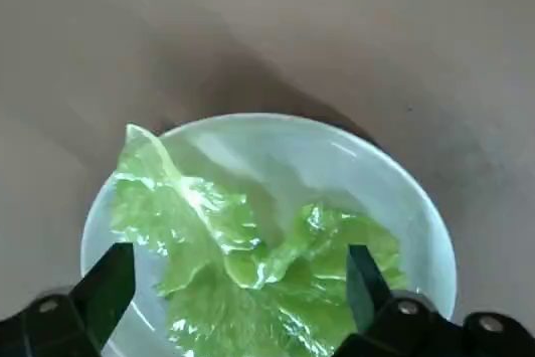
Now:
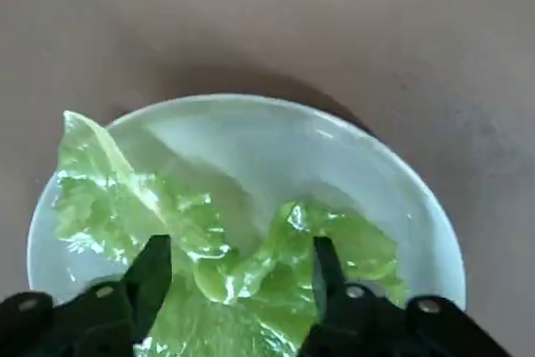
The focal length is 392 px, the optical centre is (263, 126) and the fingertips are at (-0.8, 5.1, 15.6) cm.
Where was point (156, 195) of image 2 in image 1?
[201, 195]
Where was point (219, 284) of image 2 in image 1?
[250, 271]
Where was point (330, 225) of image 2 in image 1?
[342, 225]
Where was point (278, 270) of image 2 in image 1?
[297, 261]
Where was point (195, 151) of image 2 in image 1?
[230, 159]
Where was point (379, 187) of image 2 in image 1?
[385, 193]
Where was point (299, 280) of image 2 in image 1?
[314, 271]
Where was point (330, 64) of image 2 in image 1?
[345, 88]
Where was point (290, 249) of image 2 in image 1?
[308, 245]
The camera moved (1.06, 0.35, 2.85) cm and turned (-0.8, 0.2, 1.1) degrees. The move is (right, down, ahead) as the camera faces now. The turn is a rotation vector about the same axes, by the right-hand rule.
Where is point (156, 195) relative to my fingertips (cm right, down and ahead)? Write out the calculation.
Match in image 1: (201, 195)
Lens distortion: small
Corrected for the turn = (201, 195) rotated by (0.8, -0.2, -1.1) degrees = (201, 191)
Shift in x = 201 - 156 = 45 px
Pixels from centre = 201 - 263 = -62 px
Depth = (focal length * move right - pixels from centre * move ahead) / shift = (392 * 1.06 - (-62) * 2.85) / 45 = (415.52 - (-176.7)) / 45 = 592.22 / 45 = 13.2 cm
Right of the camera = (x - centre x) * depth / focal length = (156 - 263) * 13.2 / 392 = -3.6 cm
Down from the camera = (y - centre y) * depth / focal length = (195 - 126) * 13.2 / 392 = 2.3 cm
Offset = (right, down, depth) - fingertips = (-3.6, 2.3, 13.2) - (-0.8, 5.1, 15.6) = (-2.8, -2.8, -2.4) cm
Between the fingers? no
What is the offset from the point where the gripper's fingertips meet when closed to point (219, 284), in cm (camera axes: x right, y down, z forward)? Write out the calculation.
Match in image 1: (250, 271)
Lens distortion: small
Corrected for the turn = (250, 271) rotated by (0.8, -0.2, -1.1) degrees = (251, 265)
Shift in x = 251 - 219 = 32 px
Pixels from centre = 251 - 263 = -12 px
Depth = (focal length * move right - pixels from centre * move ahead) / shift = (392 * 1.06 - (-12) * 2.85) / 32 = (415.52 - (-34.2)) / 32 = 449.72 / 32 = 14.1 cm
Right of the camera = (x - centre x) * depth / focal length = (219 - 263) * 14.1 / 392 = -1.6 cm
Down from the camera = (y - centre y) * depth / focal length = (284 - 126) * 14.1 / 392 = 5.7 cm
Offset = (right, down, depth) - fingertips = (-1.6, 5.7, 14.1) - (-0.8, 5.1, 15.6) = (-0.8, 0.6, -1.5) cm
Between the fingers? yes
